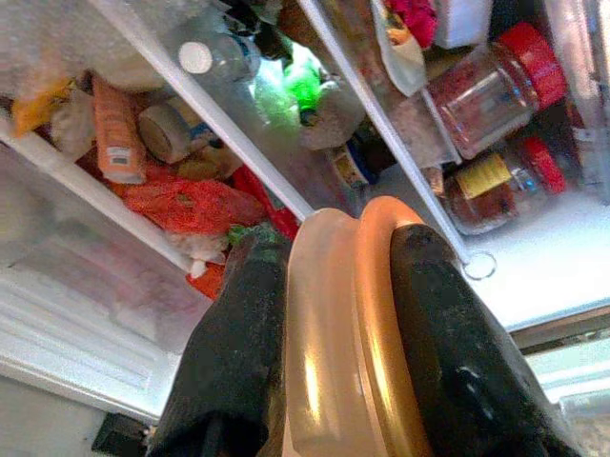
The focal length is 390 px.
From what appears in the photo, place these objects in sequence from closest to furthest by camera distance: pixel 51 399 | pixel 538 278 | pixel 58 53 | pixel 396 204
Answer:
1. pixel 396 204
2. pixel 58 53
3. pixel 538 278
4. pixel 51 399

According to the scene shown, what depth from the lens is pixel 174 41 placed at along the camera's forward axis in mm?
384

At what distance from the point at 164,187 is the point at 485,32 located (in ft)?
1.449

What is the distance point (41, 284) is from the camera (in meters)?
0.653

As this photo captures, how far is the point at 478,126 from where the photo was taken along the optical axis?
0.414m

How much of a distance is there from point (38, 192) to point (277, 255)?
0.553m

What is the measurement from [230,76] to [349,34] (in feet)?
0.527

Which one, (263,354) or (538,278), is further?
(538,278)

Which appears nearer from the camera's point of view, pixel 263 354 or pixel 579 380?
pixel 263 354

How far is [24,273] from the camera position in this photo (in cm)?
63.6

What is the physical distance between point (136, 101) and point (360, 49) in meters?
0.345

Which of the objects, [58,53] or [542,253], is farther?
[542,253]

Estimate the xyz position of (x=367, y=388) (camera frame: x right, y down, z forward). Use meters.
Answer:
(0.010, 0.027, 0.065)

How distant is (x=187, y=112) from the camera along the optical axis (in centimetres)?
53.7

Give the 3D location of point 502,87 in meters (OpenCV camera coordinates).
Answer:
(0.199, -0.142, 0.393)

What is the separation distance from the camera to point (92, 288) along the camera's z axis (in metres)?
0.670

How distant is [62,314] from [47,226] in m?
0.192

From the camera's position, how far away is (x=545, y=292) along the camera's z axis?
48.1 centimetres

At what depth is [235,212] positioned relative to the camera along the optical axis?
0.569 metres

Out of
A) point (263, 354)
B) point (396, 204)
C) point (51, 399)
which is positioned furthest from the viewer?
point (51, 399)

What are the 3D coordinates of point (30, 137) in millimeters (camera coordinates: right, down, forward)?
(-334, -108, 467)

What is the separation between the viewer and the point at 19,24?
1.072 feet

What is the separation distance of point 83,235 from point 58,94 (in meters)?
0.209
